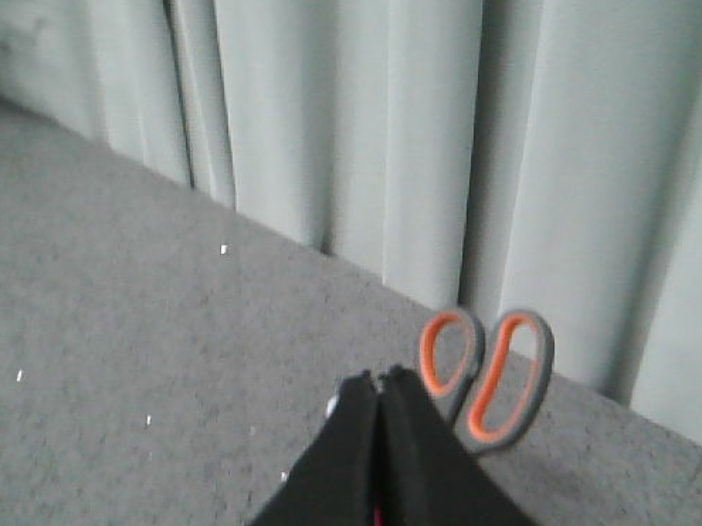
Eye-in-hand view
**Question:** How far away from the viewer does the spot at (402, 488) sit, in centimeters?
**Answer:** 8

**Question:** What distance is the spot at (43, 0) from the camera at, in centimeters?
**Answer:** 80

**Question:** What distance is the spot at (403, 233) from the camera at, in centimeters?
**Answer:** 58

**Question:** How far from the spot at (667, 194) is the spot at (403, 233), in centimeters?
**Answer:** 21

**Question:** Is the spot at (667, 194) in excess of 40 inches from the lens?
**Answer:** no

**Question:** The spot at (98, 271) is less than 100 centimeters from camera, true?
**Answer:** yes

